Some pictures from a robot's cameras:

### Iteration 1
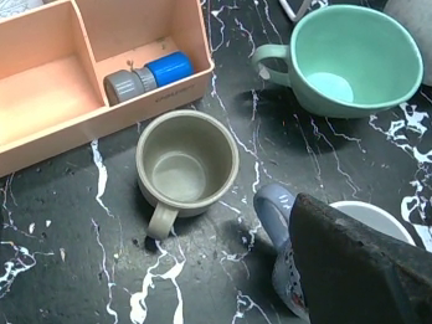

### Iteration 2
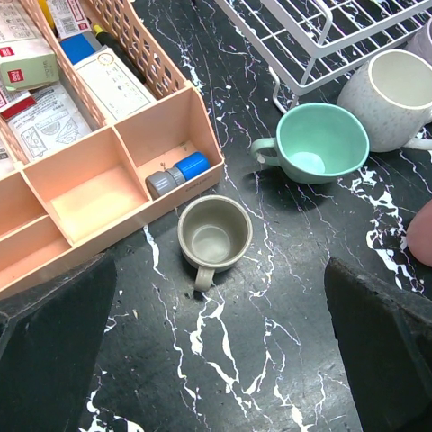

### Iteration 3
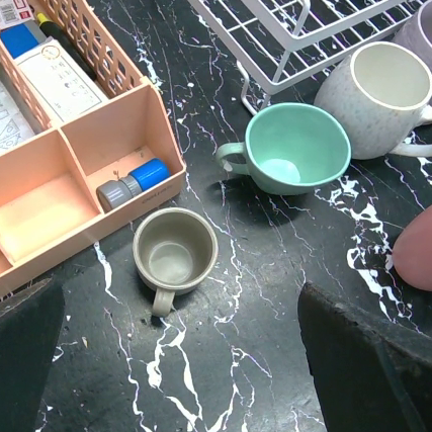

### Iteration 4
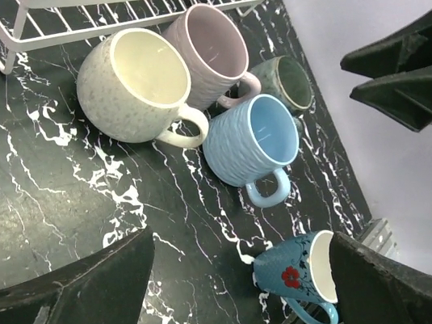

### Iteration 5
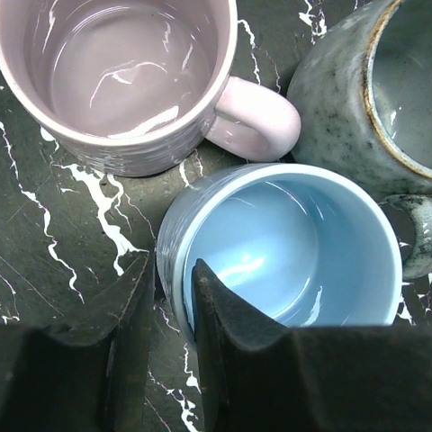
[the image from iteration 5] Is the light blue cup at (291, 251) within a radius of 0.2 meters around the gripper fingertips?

Yes

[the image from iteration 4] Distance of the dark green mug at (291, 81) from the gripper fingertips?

0.358 meters

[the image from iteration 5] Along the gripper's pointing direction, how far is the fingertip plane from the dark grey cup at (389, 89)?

0.106 meters

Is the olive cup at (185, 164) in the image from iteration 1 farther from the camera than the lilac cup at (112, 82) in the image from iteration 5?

Yes

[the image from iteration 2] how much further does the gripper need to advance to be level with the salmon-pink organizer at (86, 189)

0.156 meters

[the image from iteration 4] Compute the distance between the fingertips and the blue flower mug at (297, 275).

0.221 meters

